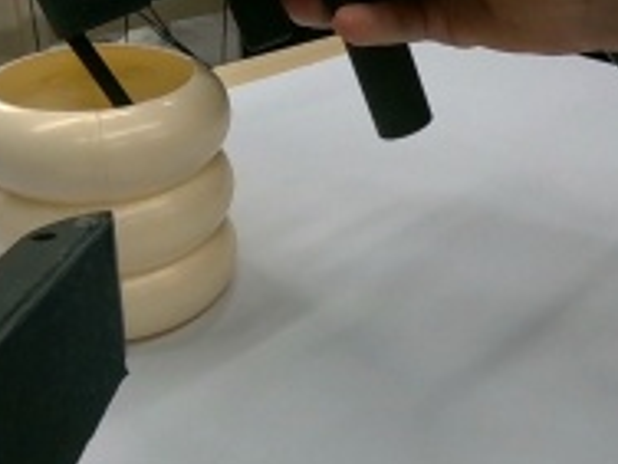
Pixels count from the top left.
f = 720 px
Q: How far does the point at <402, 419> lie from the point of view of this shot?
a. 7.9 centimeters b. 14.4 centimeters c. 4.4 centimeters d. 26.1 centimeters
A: d.
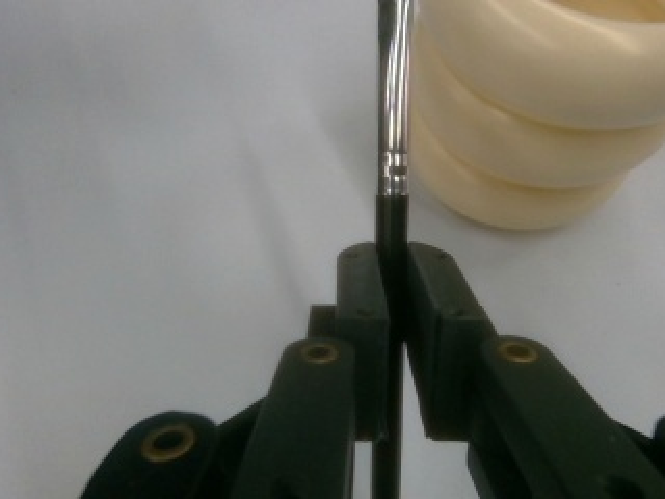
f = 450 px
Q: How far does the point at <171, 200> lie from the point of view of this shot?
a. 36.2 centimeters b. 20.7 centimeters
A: b.
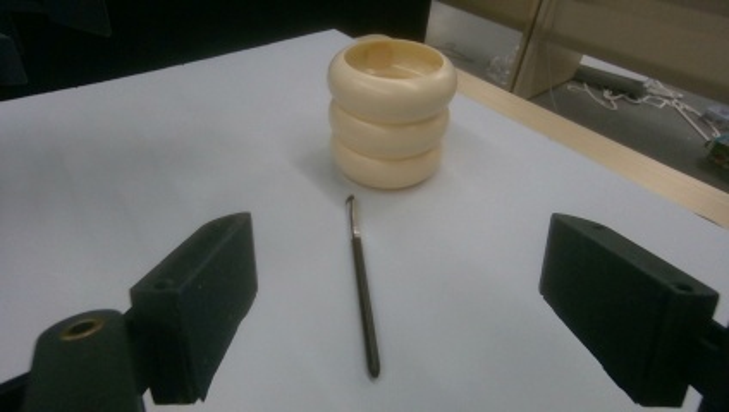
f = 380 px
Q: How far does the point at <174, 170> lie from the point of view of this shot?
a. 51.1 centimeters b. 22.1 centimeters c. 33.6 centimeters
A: c.
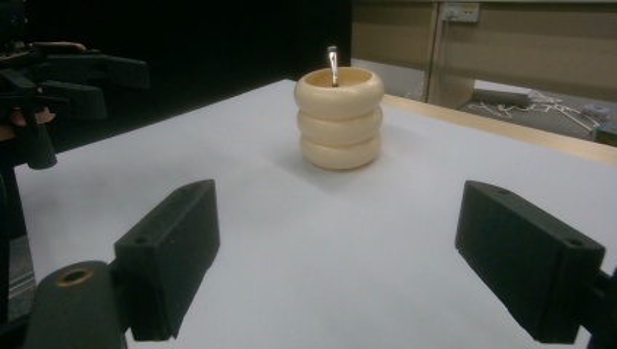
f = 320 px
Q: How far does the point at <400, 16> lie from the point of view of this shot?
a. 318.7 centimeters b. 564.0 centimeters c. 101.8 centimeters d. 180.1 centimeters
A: d.
